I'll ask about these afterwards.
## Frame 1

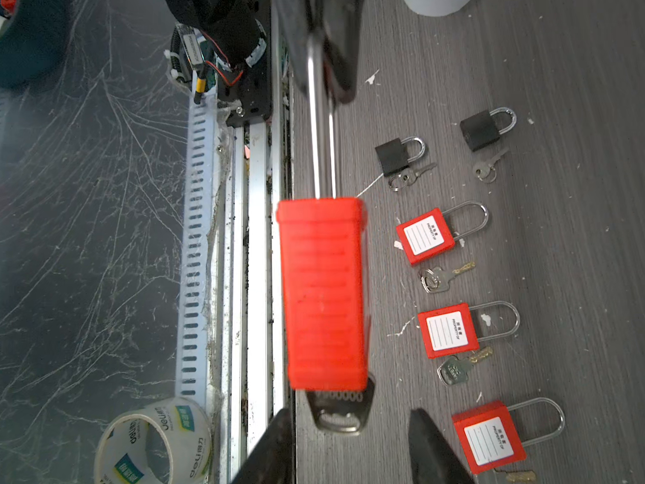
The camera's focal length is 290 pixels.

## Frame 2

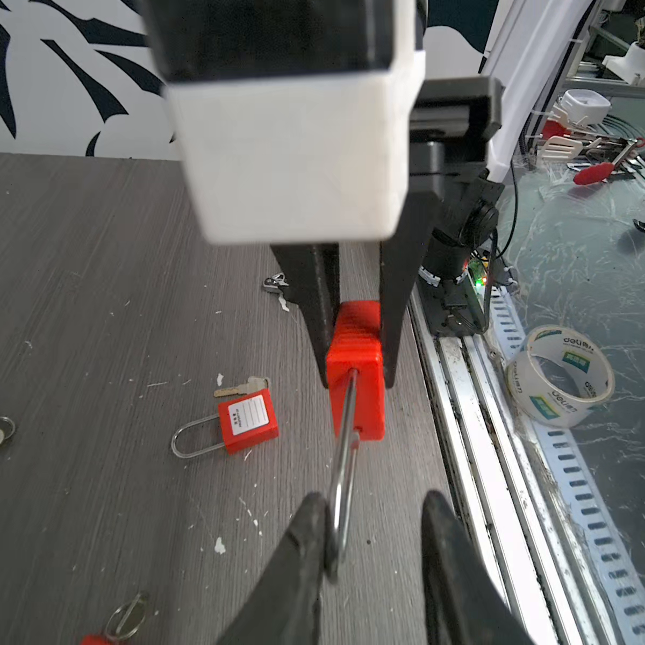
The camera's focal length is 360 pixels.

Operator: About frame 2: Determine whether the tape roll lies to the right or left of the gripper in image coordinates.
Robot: Right
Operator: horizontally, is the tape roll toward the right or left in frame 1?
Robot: Left
